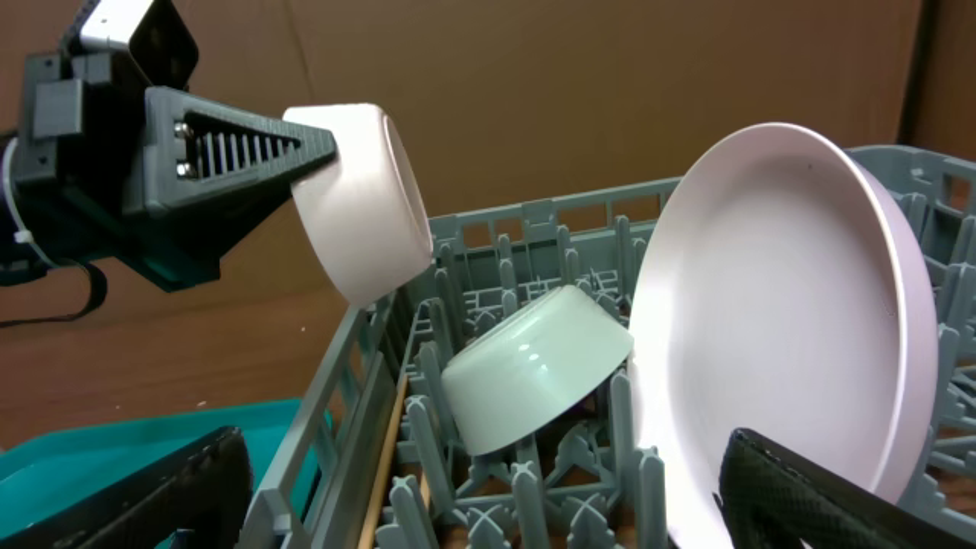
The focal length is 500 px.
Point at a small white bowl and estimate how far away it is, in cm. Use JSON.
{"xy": [540, 360], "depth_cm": 23.9}
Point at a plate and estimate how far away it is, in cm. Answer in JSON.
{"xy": [784, 313], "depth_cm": 21.0}
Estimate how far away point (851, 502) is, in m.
0.065
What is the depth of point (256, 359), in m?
0.507
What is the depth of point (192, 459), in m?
0.078
